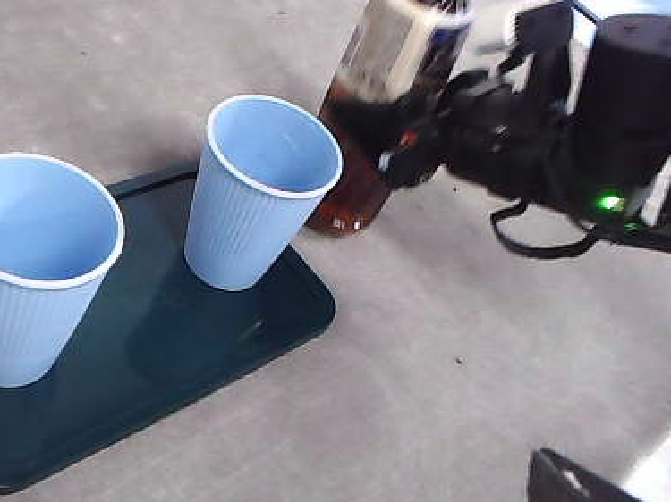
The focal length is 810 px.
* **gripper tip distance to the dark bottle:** 42.4 centimeters
